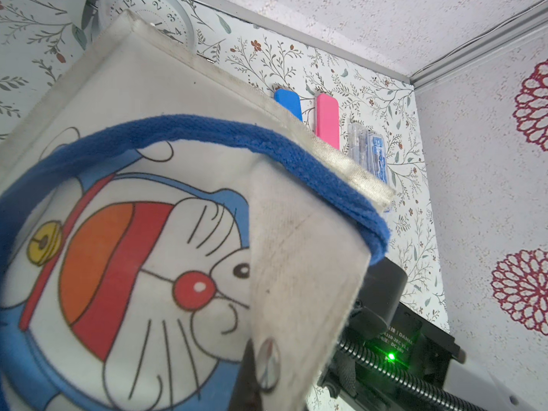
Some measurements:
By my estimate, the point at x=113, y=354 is 10.6 cm from the camera.
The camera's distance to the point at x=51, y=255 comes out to 12.9 cm.
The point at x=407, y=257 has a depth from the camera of 56.6 cm.
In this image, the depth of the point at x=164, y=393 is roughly 9.8 cm.
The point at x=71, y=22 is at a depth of 28.4 cm.
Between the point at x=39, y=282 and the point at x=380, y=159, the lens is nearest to the point at x=39, y=282.
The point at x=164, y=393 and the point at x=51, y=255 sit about 9.0 cm from each other.
